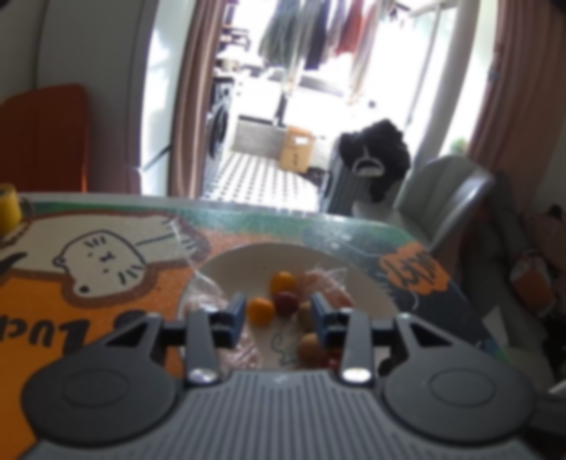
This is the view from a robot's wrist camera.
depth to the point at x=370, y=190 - 1.453 m.
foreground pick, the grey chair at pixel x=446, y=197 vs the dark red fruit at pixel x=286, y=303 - The dark red fruit.
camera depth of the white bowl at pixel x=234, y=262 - 0.252 m.
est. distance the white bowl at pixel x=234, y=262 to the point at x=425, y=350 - 0.207 m.
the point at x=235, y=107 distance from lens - 2.174 m.
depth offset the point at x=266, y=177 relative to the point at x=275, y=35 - 0.747 m.
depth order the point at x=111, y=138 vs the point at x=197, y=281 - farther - The point at x=111, y=138.
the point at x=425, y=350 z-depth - 0.065 m.
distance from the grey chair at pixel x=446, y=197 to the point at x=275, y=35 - 1.734 m.
